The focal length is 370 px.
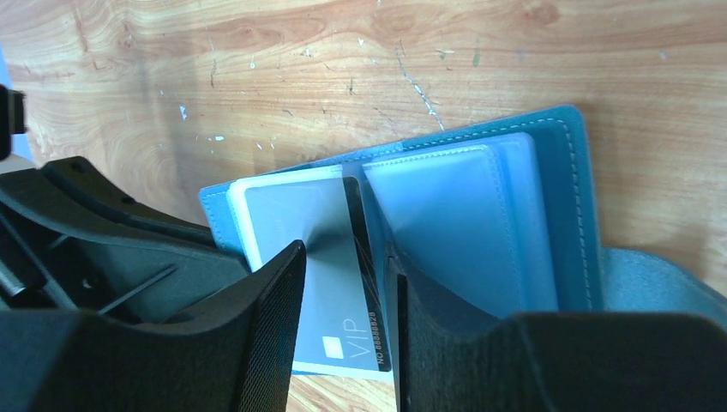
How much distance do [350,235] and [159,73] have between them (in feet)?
0.621

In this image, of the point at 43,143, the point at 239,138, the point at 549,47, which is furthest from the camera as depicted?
the point at 43,143

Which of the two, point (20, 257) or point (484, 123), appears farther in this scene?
point (20, 257)

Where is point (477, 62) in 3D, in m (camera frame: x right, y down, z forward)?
(0.037, -0.045, 0.116)

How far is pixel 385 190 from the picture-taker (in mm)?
135

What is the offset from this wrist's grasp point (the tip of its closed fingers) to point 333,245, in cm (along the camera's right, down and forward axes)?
(-0.5, -0.2, 0.5)

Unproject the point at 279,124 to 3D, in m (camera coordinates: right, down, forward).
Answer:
(-0.039, -0.039, 0.181)

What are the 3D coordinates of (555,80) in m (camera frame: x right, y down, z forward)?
(0.055, -0.035, 0.104)

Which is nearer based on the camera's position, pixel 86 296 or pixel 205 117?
pixel 86 296

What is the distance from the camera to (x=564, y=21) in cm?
9.9

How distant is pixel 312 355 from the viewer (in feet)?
0.576

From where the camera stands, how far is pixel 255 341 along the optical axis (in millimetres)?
78

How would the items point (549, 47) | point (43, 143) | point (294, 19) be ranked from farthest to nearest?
point (43, 143) > point (294, 19) > point (549, 47)

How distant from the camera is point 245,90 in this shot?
19.1 cm

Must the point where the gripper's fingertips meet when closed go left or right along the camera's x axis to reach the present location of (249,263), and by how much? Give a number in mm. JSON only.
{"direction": "left", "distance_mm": 45}

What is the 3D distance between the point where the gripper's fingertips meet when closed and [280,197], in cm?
3.6

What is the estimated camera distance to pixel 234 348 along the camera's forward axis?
0.065 meters

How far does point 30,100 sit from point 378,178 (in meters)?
0.562

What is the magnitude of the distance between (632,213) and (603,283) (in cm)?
2.3

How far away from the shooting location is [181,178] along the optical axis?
0.260 metres

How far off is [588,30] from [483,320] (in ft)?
0.266

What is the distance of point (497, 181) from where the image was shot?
0.109m

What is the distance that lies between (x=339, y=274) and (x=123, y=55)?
0.808ft

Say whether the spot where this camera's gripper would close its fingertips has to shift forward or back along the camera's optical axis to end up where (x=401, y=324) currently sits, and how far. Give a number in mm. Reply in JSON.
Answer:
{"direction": "back", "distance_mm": 54}

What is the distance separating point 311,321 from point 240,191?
0.068 meters

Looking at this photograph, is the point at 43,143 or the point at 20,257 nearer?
the point at 20,257

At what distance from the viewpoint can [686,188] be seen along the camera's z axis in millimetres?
92
